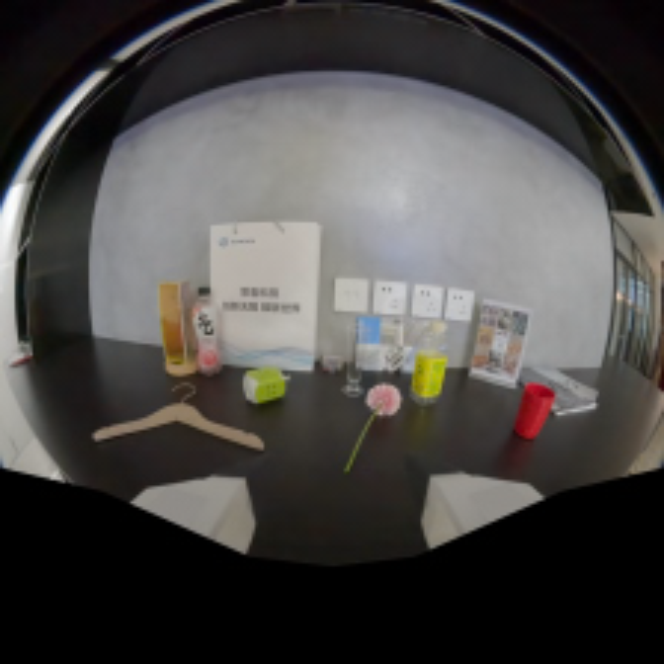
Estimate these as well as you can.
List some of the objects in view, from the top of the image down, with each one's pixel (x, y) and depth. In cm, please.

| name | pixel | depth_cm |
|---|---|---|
| white paper bag | [265, 280] | 56.5 |
| white wall socket | [351, 294] | 65.9 |
| white wall socket | [389, 297] | 65.6 |
| white wall socket | [428, 300] | 65.2 |
| white wall socket | [457, 306] | 65.1 |
| magazine | [502, 330] | 57.7 |
| magazine | [380, 345] | 66.7 |
| yellow labeled bottle | [431, 363] | 47.0 |
| clear drink bottle | [208, 363] | 55.3 |
| green and white box | [271, 383] | 46.8 |
| pink flower | [383, 398] | 44.7 |
| red cup | [535, 404] | 33.6 |
| wooden clothes hanger | [179, 413] | 38.8 |

